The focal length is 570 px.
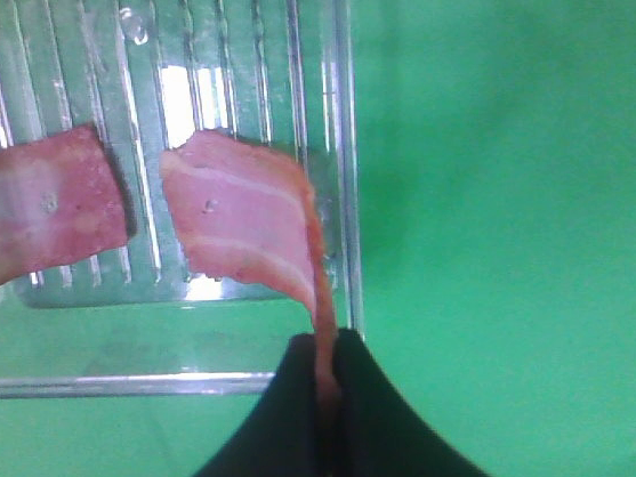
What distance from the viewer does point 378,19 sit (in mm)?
175

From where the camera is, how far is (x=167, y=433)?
227mm

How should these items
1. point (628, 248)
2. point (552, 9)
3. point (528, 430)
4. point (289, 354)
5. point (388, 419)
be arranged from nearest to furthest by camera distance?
point (388, 419), point (289, 354), point (552, 9), point (628, 248), point (528, 430)

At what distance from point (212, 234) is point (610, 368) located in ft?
0.489

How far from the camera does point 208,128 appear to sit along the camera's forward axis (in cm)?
18.6

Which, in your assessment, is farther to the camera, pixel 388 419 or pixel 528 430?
pixel 528 430

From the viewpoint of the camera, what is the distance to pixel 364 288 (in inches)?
8.02

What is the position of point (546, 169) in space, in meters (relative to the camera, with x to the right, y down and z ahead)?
(0.075, -0.023, 0.188)

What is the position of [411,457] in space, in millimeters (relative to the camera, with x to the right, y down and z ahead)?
(12, 28, 74)

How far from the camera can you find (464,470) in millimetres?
70

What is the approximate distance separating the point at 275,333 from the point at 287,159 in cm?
6.6

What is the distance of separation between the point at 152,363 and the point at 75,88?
0.092m

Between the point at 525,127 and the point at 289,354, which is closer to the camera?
the point at 289,354

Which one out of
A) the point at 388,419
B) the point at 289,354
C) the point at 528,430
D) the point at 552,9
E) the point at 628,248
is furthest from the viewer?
the point at 528,430

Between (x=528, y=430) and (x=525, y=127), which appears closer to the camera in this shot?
(x=525, y=127)

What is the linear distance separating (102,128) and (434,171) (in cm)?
11.1

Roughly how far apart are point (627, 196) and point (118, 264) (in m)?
0.174

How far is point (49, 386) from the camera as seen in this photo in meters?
0.170

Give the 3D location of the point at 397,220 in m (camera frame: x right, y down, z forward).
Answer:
(0.027, -0.006, 0.196)

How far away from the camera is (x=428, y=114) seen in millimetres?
184

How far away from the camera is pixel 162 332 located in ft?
0.700

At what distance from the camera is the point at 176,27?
0.177m

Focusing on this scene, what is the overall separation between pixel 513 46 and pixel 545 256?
7.1 centimetres
